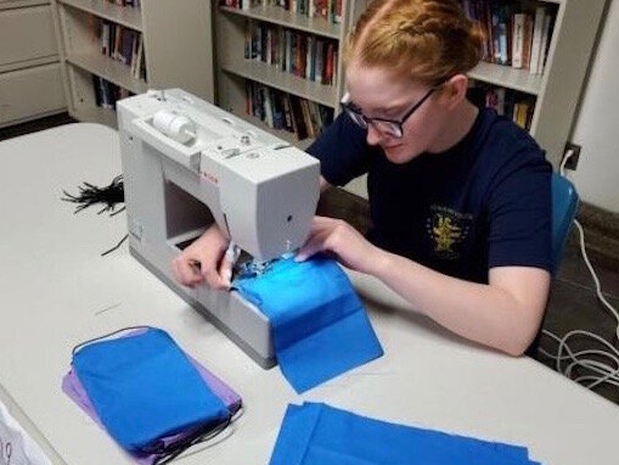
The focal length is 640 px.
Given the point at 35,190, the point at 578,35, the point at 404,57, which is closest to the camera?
the point at 404,57

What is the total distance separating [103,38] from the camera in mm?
3590

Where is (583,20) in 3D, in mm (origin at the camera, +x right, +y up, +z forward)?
(989, 766, 2368)

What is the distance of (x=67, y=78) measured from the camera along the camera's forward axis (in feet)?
12.2

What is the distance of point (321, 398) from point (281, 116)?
267 cm

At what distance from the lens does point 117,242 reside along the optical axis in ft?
4.05

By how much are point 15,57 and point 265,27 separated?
4.49 feet

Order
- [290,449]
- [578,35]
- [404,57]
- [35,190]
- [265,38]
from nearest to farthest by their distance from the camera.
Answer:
[290,449], [404,57], [35,190], [578,35], [265,38]

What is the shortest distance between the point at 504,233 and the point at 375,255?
216 mm

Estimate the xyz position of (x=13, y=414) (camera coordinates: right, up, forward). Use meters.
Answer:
(-0.40, -0.25, 0.87)

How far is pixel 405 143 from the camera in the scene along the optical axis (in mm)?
1046

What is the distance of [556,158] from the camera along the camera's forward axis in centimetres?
275

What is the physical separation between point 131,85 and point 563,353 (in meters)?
2.39

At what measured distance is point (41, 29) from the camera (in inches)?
139

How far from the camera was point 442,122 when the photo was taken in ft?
3.53

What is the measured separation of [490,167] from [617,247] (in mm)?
1859

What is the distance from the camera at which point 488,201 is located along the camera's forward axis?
1.13m

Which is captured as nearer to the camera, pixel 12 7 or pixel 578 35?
pixel 578 35

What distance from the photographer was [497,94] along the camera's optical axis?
2.66 m

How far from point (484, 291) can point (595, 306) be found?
1.59 metres

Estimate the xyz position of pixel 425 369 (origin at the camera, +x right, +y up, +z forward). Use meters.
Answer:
(0.18, -0.21, 0.98)

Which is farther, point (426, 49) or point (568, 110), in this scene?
point (568, 110)

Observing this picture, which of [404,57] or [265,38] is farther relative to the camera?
[265,38]
